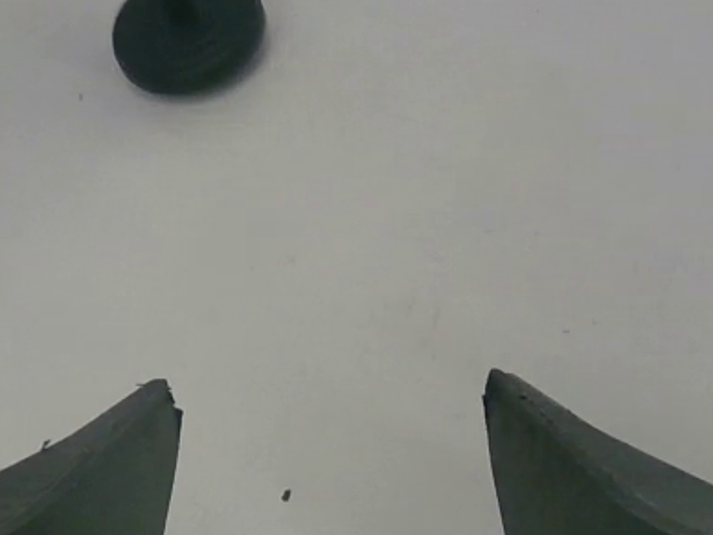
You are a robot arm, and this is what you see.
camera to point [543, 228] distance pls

42 cm.

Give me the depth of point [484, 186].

44 cm.

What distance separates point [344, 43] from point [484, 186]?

17 cm.

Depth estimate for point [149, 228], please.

45 cm.

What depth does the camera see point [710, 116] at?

46 cm.

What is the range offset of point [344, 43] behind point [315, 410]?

16 cm.

